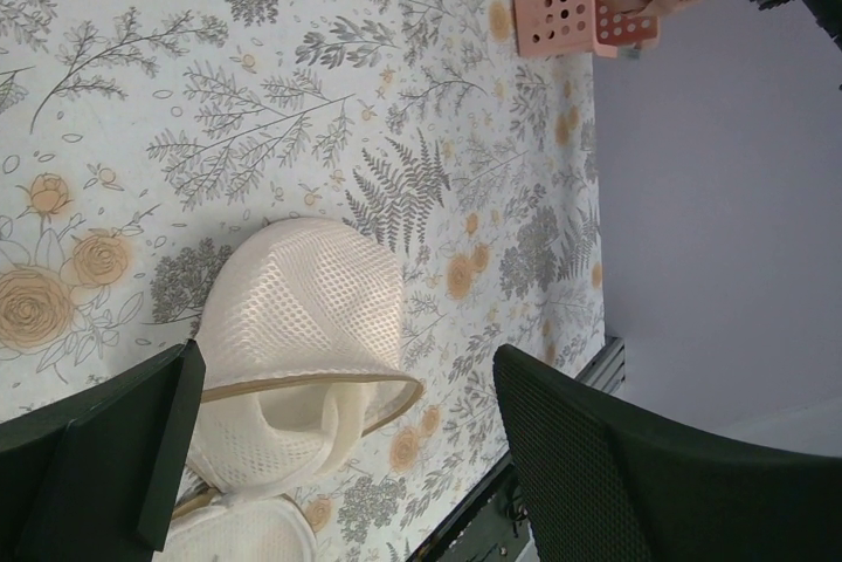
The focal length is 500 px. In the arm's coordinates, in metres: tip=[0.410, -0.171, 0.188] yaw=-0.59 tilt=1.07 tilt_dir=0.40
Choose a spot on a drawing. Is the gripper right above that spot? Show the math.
Drawing: pixel (96, 52)
Going straight down, the gripper lands at: (123, 308)
Error right in the picture ~ -0.013 m
Error up in the picture ~ 0.131 m
Picture right, in the arm's axes = (cos(yaw), sin(yaw)) = (cos(-0.59), sin(-0.59)) = (0.831, -0.556)
Picture up, in the arm's axes = (-sin(yaw), cos(yaw)) = (0.556, 0.831)
Move = error right * picture right + error up * picture up = -0.013 * (0.831, -0.556) + 0.131 * (0.556, 0.831) = (0.062, 0.116) m
New position = tip + move = (0.410, -0.171) + (0.062, 0.116) = (0.472, -0.055) m
Length of the move = sqrt(0.062**2 + 0.116**2) = 0.132 m
Lined up (within 0.02 m)? 0.132 >= 0.02, so no
